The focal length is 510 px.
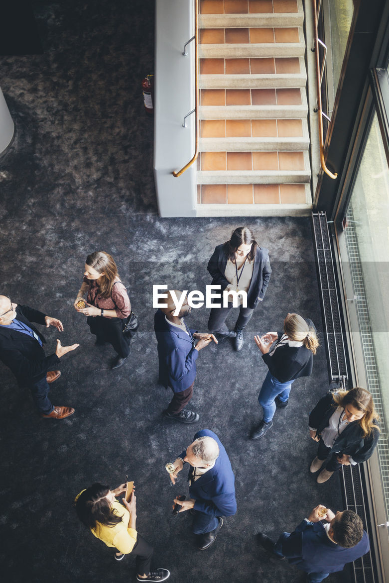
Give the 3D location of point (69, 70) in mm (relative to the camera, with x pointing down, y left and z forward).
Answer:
(-3173, 1789, 7311)

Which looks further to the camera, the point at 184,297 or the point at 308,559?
the point at 184,297

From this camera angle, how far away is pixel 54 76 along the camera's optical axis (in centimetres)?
728

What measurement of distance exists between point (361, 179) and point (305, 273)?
47.3 inches

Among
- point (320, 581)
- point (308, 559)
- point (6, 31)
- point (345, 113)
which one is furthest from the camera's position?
point (6, 31)

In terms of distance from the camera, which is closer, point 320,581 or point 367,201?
point 320,581

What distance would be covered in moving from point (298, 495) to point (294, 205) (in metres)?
3.27

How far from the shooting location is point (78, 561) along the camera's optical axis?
14.2 feet

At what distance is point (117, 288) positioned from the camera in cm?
434

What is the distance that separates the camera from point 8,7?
6.91 meters

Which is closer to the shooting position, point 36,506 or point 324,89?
point 36,506

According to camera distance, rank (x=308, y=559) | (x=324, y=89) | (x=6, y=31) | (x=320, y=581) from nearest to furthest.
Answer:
(x=308, y=559) < (x=320, y=581) < (x=324, y=89) < (x=6, y=31)

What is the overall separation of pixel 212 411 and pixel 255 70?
13.6 feet

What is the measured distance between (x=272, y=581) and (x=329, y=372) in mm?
1972

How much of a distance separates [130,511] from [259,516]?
4.46 feet

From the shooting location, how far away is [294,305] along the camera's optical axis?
558 cm

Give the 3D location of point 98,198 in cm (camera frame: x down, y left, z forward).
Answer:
(-116, 119, 632)

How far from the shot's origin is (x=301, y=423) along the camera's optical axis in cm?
494

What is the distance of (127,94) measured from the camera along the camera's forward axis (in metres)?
7.10

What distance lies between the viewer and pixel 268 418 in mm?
4783

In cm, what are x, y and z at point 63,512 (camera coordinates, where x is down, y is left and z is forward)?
(199, 118, 453)

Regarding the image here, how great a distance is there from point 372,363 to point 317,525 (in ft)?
5.90

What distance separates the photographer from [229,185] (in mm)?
6241
